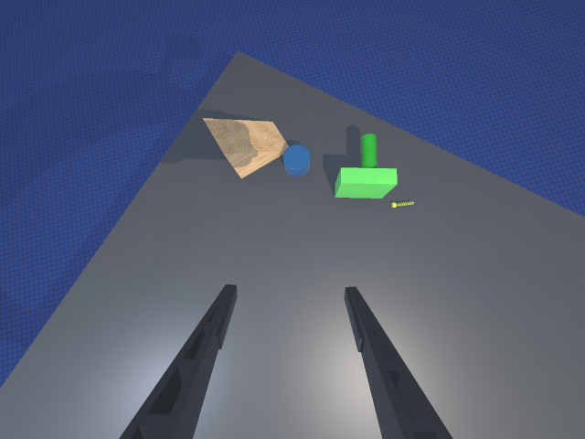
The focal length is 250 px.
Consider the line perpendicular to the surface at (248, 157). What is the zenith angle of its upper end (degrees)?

around 89°

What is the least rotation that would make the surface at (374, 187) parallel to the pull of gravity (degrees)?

around 2°

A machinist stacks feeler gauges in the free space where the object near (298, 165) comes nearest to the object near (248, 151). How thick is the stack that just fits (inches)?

around 0.3 in

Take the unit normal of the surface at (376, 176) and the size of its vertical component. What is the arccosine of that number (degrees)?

around 0°

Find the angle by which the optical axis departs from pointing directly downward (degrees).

around 11°

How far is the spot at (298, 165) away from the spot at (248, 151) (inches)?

around 3.3 in

